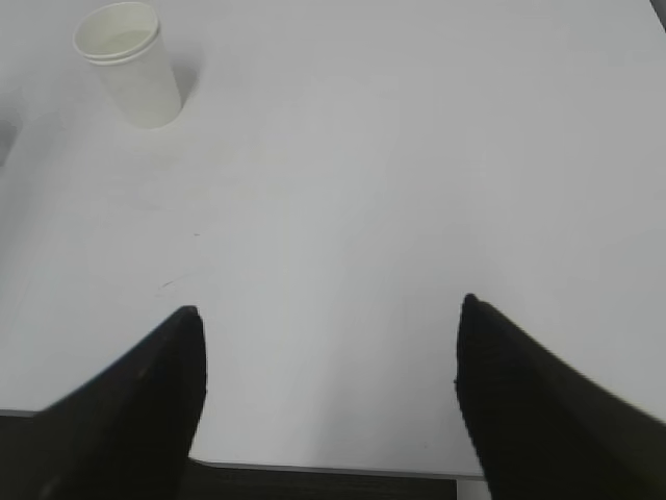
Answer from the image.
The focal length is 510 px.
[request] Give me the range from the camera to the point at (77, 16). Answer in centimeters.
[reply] 59.2 centimetres.
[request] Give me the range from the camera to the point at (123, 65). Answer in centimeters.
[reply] 41.5 centimetres.
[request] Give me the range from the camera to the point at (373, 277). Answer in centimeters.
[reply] 37.4 centimetres.
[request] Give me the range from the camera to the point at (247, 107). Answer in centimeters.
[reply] 48.7 centimetres.
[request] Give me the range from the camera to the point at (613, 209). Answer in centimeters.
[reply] 39.4 centimetres.
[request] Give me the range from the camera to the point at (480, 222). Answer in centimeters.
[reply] 39.6 centimetres.
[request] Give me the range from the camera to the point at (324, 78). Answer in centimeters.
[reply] 50.5 centimetres.
